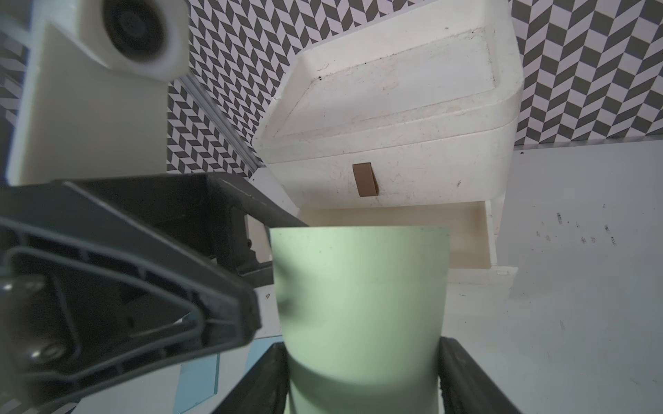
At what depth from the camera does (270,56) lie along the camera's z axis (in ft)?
1.71

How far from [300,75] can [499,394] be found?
15.20 inches

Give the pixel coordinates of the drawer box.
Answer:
(395, 107)

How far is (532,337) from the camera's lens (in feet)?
0.91

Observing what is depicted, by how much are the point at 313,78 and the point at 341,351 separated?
1.238 ft

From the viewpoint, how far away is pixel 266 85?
58.1 centimetres

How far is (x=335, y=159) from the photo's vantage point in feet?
0.78

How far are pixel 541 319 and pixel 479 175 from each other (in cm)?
21.0

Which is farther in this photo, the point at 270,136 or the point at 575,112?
the point at 575,112

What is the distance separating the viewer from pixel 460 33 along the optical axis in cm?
27.4

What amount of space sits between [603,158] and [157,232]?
596mm

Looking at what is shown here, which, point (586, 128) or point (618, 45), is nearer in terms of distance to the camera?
point (618, 45)

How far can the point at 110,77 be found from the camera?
0.09 meters

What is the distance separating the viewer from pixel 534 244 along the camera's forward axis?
0.34 meters

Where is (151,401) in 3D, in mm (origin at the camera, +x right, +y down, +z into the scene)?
(-336, 294, 391)

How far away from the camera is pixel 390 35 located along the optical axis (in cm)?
29.7

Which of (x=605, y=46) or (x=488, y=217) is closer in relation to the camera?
(x=488, y=217)

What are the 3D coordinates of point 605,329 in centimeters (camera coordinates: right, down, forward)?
(29.2, 12.0, 26.1)
